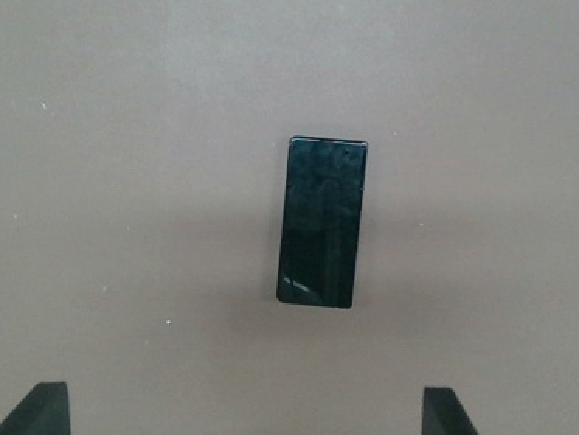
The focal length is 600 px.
- Would the hand remain short of the phone following a 200mm forward move along its axis?
A. No
B. Yes
- B.
- How far is the phone displaced sideways from the gripper fingers?
A. right 45mm
B. left 45mm
- A.
